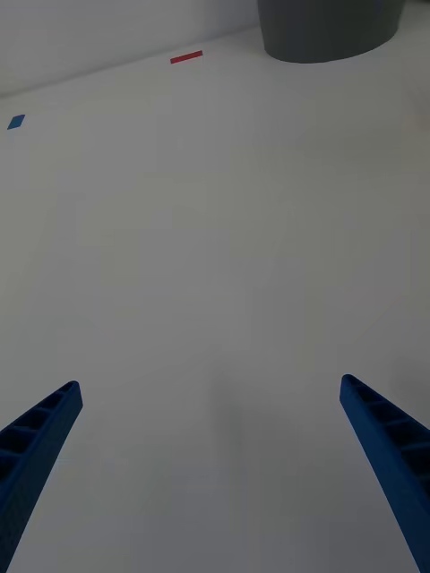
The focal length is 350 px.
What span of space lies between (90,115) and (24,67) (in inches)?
6.82

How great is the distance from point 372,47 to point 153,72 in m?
0.269

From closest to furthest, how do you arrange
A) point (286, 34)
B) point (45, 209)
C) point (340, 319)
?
point (340, 319) → point (45, 209) → point (286, 34)

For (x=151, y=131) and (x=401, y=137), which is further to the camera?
(x=151, y=131)

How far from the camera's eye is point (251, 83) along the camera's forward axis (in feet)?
1.283

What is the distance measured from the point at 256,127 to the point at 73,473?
31.2cm

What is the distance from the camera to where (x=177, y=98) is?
1.330ft

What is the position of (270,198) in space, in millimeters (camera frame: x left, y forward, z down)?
(-43, 267, -68)

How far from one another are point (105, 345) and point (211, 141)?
21.9 centimetres

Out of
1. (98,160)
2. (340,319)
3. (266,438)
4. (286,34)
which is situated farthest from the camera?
(286,34)

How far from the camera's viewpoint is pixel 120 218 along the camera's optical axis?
0.289 m

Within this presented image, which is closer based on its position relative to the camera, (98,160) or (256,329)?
(256,329)

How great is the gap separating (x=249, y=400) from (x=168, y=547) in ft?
0.234

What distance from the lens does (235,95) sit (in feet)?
1.249

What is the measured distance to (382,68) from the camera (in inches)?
13.94

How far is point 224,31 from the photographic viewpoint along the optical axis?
1.624ft

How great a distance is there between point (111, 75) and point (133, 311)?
16.53 inches

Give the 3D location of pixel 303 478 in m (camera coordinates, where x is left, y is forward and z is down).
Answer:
(-0.039, 0.153, 0.083)

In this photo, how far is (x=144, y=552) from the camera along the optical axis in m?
0.147

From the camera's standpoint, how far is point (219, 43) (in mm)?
483

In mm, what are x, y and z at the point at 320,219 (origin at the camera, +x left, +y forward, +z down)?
(-74, 244, -48)

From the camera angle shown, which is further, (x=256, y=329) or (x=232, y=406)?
(x=256, y=329)

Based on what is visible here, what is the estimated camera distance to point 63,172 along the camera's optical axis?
1.159 ft
